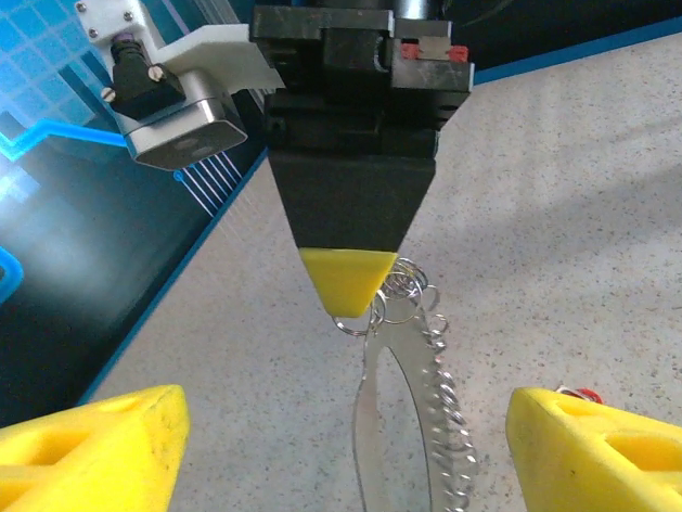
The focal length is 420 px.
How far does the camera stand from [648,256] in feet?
1.088

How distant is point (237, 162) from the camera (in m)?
0.815

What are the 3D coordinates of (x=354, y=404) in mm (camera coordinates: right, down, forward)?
(11, 125, 357)

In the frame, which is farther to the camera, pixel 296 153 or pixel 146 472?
pixel 296 153

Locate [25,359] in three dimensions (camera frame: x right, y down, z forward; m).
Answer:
(-0.383, 0.126, 0.506)

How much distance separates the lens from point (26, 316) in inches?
20.07

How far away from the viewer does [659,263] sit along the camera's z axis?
12.73 inches

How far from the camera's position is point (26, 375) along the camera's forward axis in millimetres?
507

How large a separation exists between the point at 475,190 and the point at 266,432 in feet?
1.103

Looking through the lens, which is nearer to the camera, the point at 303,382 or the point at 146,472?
the point at 146,472

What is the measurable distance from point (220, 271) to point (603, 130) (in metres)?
0.504

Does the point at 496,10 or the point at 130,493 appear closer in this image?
the point at 130,493

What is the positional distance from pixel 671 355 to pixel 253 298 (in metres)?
0.408

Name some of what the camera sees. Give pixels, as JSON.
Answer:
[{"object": "keyring", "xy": [411, 412]}]

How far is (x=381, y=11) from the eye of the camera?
11.8 cm

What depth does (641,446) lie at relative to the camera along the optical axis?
0.233ft

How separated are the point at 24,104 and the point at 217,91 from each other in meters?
0.513

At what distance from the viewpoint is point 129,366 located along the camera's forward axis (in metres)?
0.537
